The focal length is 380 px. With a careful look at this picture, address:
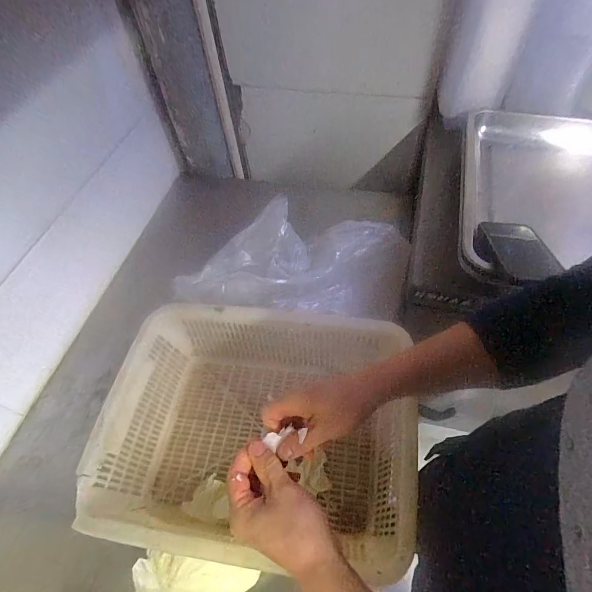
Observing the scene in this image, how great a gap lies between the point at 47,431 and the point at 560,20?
1082 millimetres

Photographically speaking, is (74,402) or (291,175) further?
(291,175)

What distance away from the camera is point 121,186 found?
953mm

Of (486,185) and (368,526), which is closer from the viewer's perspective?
(368,526)

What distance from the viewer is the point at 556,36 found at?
2.173 feet

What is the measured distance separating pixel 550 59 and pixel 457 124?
21.4 centimetres

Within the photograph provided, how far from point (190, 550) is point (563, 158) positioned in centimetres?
87.6

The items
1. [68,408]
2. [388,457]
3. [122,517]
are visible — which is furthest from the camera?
[68,408]

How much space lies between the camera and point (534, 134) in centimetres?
66.5

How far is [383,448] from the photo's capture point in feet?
1.76

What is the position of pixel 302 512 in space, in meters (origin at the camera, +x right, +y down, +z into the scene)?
(0.006, 0.186, 0.318)

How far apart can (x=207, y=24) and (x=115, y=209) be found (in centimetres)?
49.1

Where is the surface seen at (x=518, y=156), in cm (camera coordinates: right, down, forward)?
(42.3, -26.3, 70.0)

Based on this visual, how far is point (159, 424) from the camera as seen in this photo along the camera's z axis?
585 millimetres

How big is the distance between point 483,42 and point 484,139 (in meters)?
0.30

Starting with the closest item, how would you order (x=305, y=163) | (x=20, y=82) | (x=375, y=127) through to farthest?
(x=20, y=82) → (x=375, y=127) → (x=305, y=163)

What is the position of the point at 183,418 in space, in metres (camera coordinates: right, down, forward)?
(-0.180, 0.198, 0.606)

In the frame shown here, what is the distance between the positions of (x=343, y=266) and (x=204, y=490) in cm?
40.4

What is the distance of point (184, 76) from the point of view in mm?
792

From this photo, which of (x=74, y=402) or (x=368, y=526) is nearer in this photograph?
(x=368, y=526)

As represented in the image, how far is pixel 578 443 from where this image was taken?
0.702ft

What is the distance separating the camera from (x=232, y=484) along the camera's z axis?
1.149 ft

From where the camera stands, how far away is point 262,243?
664 millimetres
